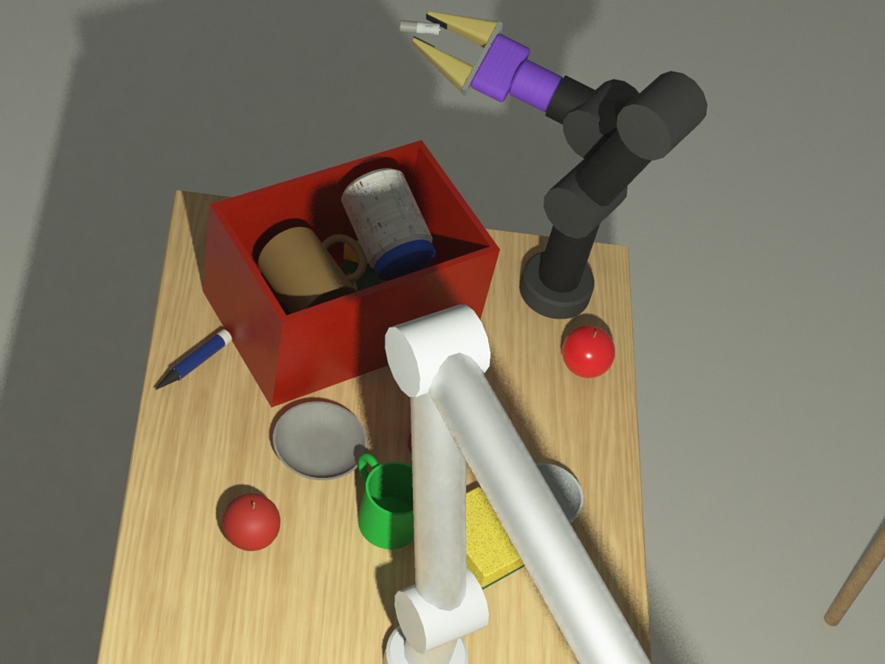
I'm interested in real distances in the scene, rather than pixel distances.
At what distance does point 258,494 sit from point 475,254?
0.40m

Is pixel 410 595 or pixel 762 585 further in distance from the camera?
pixel 762 585

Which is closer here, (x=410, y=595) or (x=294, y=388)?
(x=410, y=595)

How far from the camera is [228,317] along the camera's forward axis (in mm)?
2179

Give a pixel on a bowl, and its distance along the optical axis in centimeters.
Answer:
[319, 440], 212.1 centimeters

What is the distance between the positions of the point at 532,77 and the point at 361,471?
1.752 feet

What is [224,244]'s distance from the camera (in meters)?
2.11

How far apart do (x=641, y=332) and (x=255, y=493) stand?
1.52 metres

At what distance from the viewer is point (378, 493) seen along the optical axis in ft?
6.80

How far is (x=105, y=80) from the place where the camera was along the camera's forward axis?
11.741 ft

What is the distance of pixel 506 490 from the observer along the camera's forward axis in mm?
1570

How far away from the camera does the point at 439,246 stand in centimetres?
226.4

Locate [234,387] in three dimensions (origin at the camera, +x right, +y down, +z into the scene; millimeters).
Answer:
(-259, 69, 2154)

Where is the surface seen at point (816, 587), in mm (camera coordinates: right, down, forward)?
(667, 456, 3086)

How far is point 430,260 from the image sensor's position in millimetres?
2150

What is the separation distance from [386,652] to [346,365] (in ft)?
1.30

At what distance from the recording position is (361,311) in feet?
6.83

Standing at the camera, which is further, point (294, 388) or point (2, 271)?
point (2, 271)

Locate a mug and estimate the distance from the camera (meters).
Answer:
(307, 268), 2.108 meters
